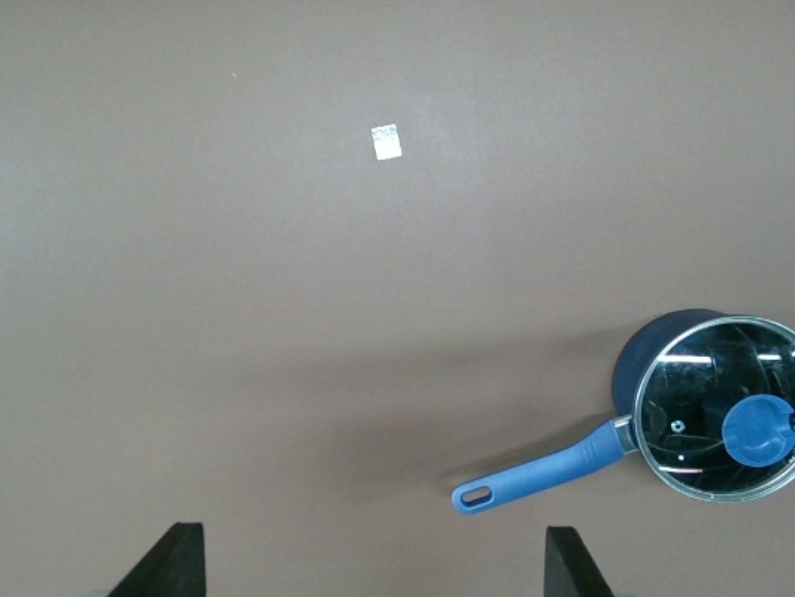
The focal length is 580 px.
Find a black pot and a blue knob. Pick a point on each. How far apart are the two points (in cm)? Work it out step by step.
Black pot: pixel (707, 400), depth ≈ 50.6 cm
Blue knob: pixel (759, 427), depth ≈ 46.1 cm
Gap across the image ≈ 2.5 cm
Depth gap = 50.6 - 46.1 = 4.5 cm
Distance = √(gap across the image² + depth gap²) = √(2.5² + 4.5²) = 5.1 cm
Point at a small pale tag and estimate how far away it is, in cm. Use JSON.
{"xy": [385, 142], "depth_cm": 55.8}
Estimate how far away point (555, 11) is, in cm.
53.6
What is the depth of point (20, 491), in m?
0.623
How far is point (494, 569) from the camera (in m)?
0.623
